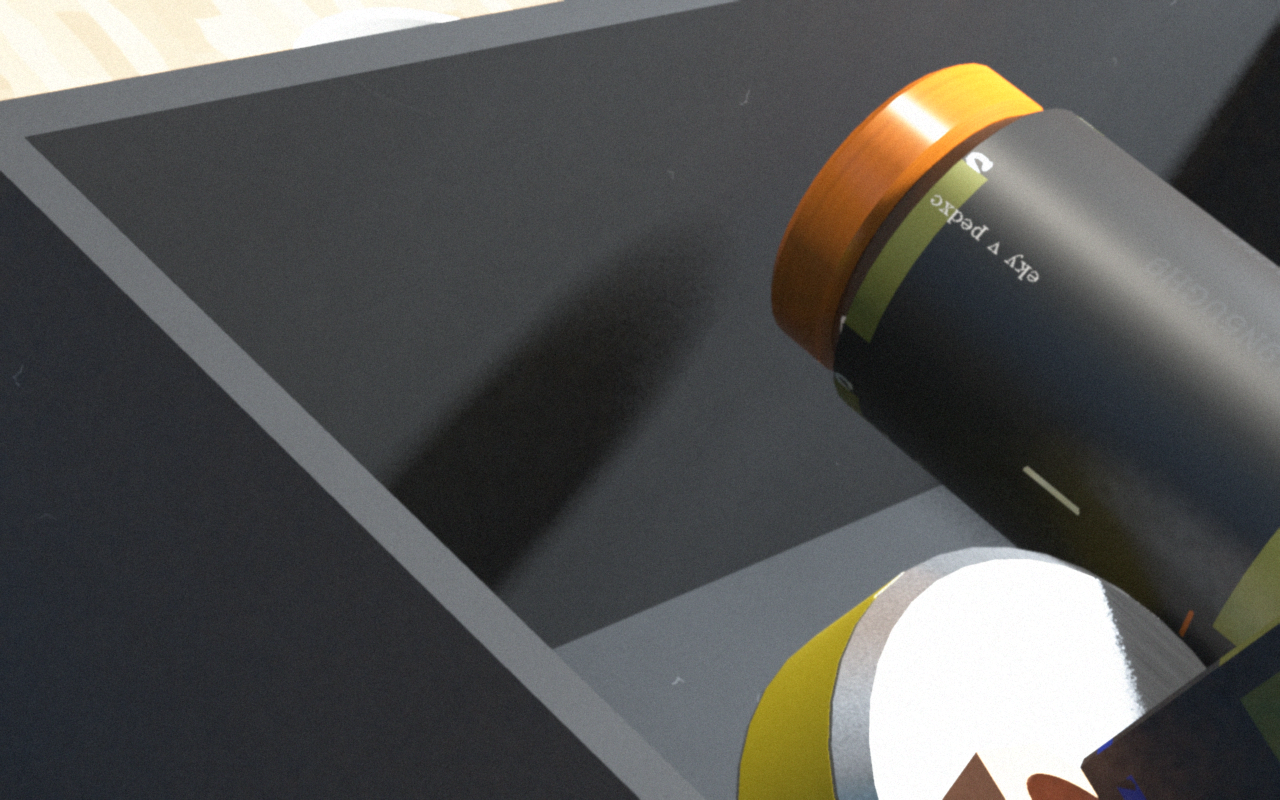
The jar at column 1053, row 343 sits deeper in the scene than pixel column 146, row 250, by 0.07m.
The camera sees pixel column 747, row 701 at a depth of 0.63m.
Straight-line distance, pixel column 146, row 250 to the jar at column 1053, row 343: 0.15m.
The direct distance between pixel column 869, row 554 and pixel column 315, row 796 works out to 0.34m.
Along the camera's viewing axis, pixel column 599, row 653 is 0.62m out.
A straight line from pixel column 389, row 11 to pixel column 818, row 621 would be 0.17m long.
